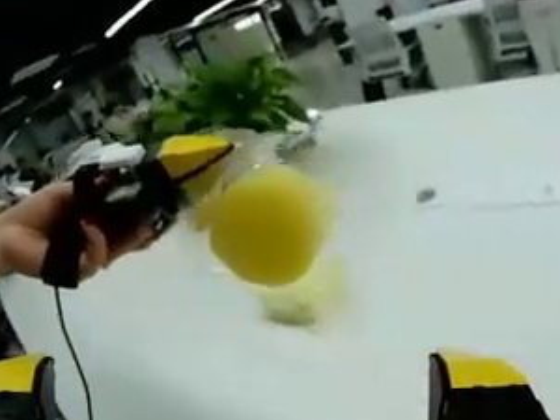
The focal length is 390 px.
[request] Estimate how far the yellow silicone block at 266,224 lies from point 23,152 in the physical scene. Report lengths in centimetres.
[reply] 580 cm
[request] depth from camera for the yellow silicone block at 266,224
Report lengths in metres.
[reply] 0.23 m
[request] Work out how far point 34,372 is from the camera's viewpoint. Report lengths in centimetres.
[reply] 9 cm
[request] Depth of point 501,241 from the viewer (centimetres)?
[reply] 45 cm
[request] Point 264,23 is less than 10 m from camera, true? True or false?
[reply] True
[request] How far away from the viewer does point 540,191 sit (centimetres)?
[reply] 49 cm
